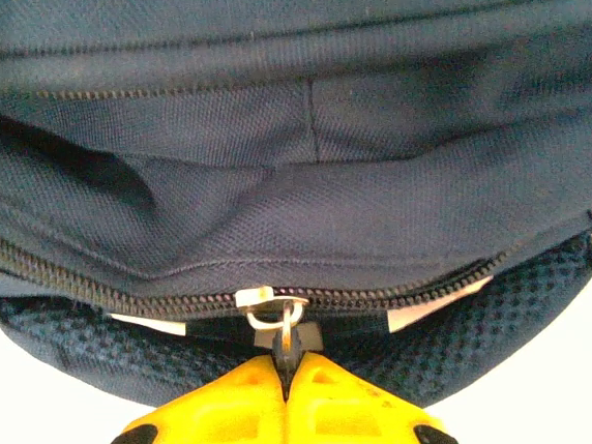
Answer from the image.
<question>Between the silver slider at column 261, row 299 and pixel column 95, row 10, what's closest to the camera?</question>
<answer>pixel column 95, row 10</answer>
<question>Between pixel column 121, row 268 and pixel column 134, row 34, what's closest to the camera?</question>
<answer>pixel column 134, row 34</answer>
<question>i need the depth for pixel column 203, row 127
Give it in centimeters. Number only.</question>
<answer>7.3</answer>
